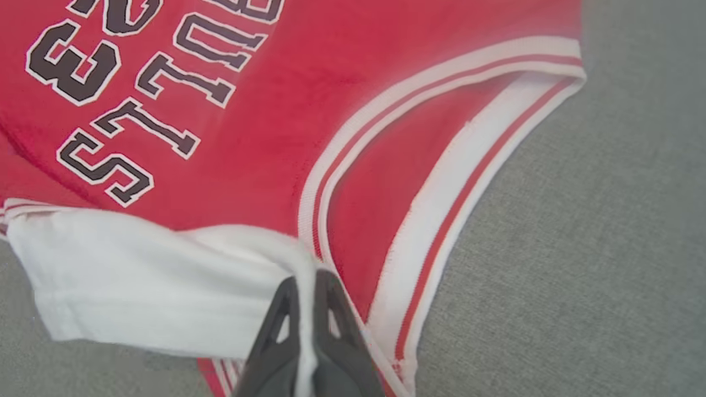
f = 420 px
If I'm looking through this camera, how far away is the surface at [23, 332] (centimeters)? 19.1 centimeters
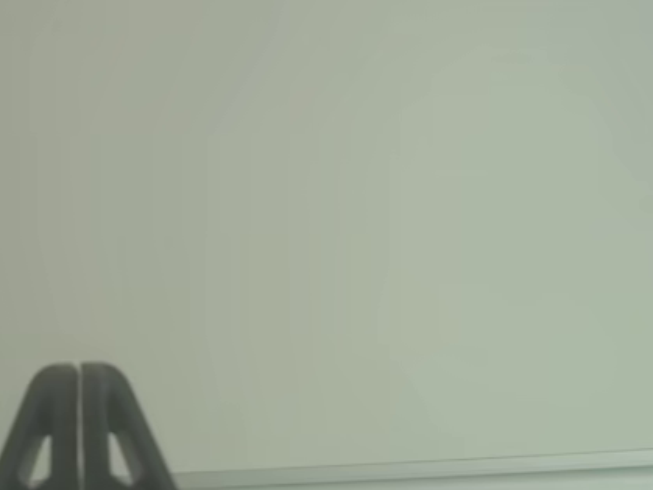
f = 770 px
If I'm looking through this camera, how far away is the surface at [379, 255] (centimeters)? 52.4 centimeters
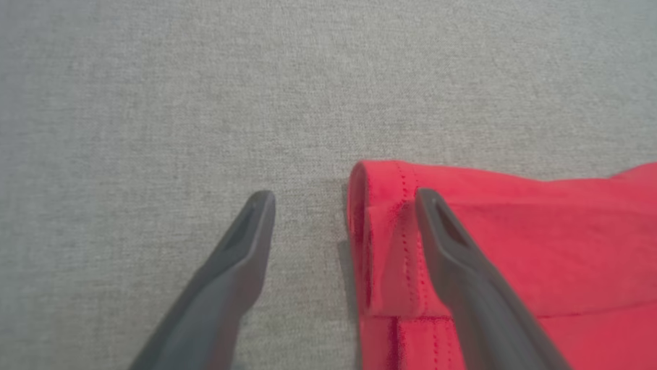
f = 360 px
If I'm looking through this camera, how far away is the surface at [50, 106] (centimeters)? 13.9 centimeters
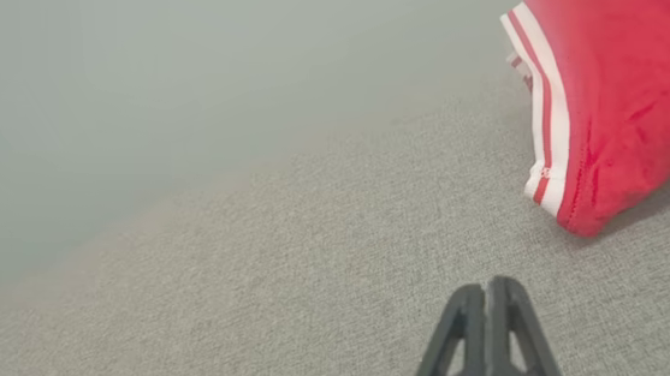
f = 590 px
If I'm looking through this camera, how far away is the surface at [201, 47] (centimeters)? 73.4 centimeters
